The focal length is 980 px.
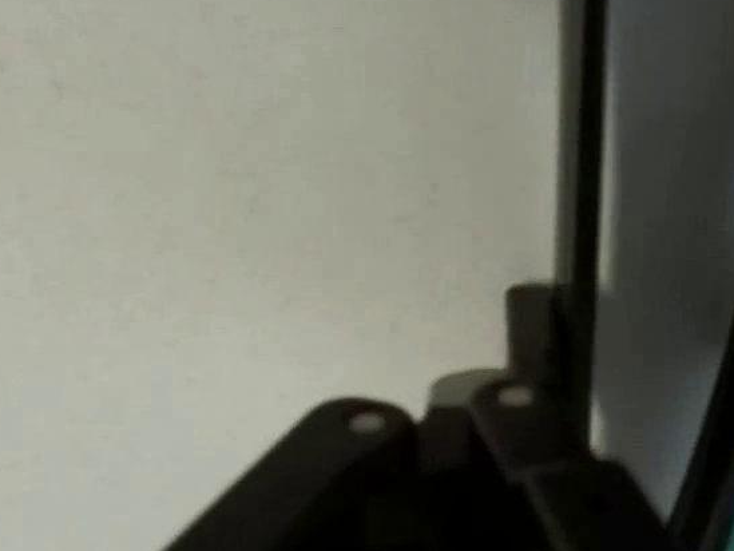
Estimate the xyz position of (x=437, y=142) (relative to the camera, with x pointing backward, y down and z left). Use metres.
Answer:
(-0.156, -0.021, -0.011)

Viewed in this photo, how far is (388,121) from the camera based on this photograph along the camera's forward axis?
6.08 inches

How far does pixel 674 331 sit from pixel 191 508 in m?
0.09

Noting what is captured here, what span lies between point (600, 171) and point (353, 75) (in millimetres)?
43

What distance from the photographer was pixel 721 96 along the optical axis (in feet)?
0.51

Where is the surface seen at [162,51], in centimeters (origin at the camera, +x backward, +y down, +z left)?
(-14.9, -3.3, 3.0)

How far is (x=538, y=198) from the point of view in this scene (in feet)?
0.53

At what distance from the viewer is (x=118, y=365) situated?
16.8 centimetres

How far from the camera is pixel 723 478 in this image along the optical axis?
0.16 m

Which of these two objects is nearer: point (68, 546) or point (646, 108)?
point (646, 108)

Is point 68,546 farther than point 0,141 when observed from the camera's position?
Yes

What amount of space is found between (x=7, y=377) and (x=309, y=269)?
5.2 cm

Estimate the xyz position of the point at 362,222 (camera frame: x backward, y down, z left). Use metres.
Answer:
(-0.161, -0.009, 0.000)

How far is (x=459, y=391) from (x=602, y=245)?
35 millimetres

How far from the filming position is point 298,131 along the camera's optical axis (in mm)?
155

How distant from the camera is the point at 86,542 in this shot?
0.18 m

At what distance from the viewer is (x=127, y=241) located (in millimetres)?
160

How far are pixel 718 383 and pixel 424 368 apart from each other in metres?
0.05

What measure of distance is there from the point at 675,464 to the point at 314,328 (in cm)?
7.4

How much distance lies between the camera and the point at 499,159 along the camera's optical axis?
6.21 inches
